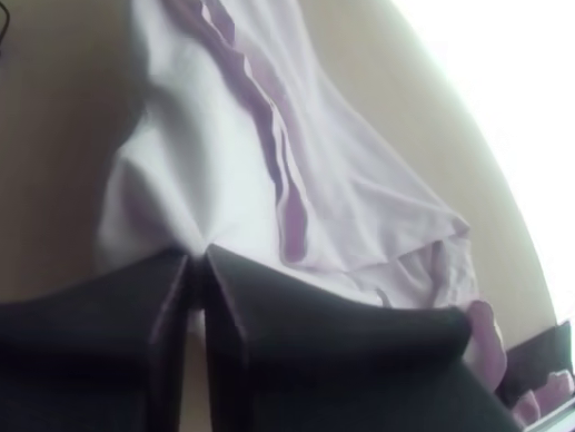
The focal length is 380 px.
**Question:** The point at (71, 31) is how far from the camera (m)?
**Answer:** 0.429 metres

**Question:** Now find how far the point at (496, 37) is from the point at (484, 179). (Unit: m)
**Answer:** 0.265 metres

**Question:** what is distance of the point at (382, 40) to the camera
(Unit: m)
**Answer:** 0.543 metres

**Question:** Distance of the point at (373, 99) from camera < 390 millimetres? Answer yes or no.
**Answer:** no

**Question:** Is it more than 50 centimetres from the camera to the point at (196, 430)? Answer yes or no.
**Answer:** no

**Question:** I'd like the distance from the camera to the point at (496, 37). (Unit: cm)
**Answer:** 54.4 centimetres

